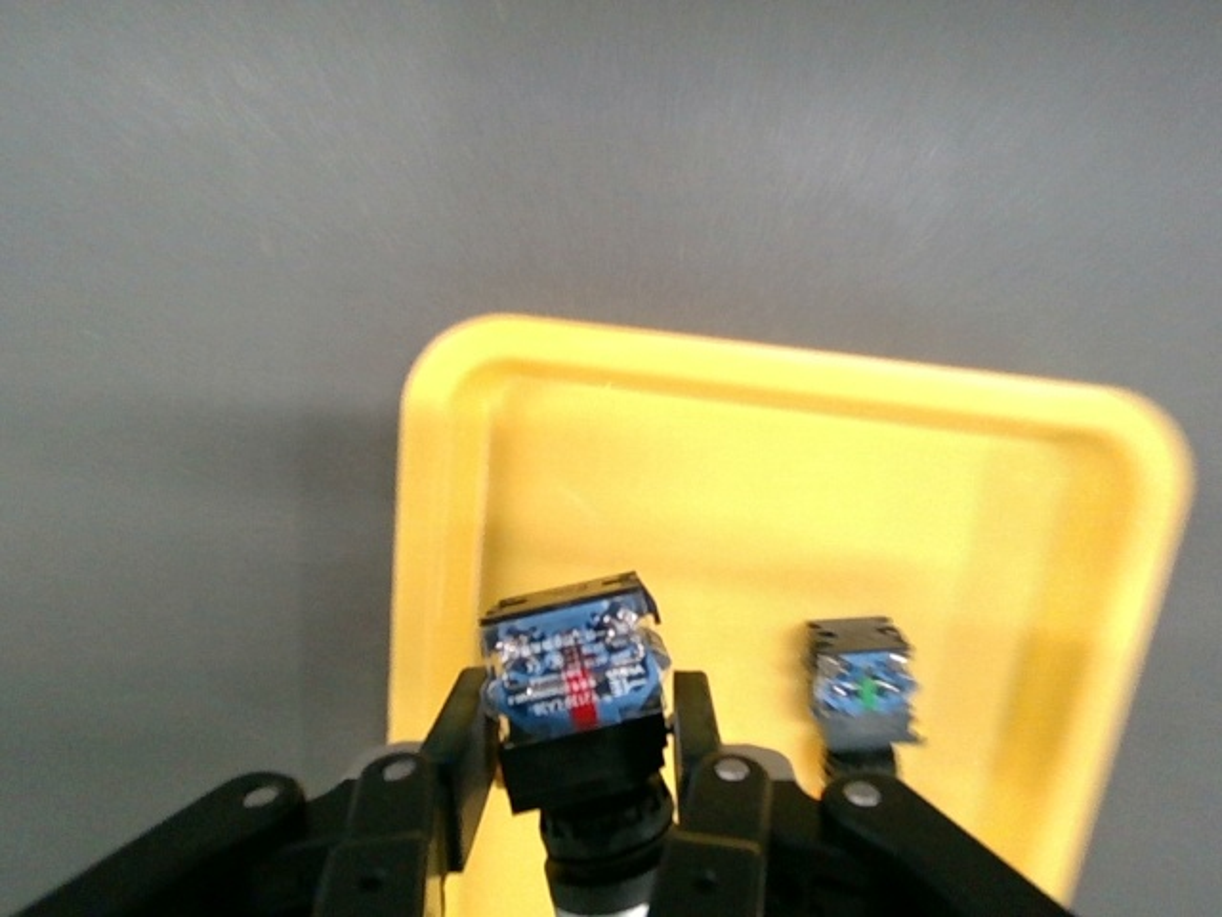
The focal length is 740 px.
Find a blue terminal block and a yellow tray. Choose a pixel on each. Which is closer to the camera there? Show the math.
Blue terminal block: pixel (575, 654), depth ≈ 15.0 cm
Yellow tray: pixel (778, 488), depth ≈ 28.3 cm
Comparison: 15.0 < 28.3
Answer: blue terminal block
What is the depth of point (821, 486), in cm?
28.2
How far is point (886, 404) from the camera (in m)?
0.255
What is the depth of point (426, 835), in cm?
10.0
